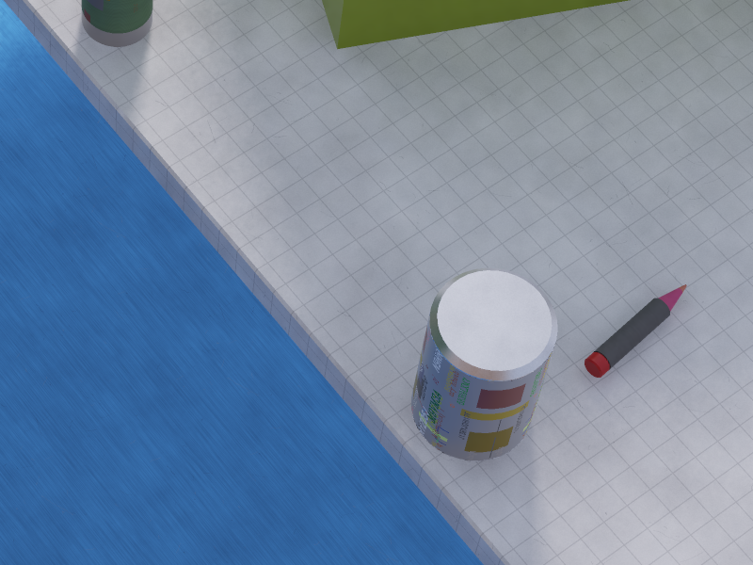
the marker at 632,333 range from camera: 5.3 ft.
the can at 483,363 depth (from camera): 4.8 ft.
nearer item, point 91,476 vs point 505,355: Point 505,355.
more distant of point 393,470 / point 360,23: Point 393,470.
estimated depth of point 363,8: 5.5 ft.
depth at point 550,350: 4.9 ft.
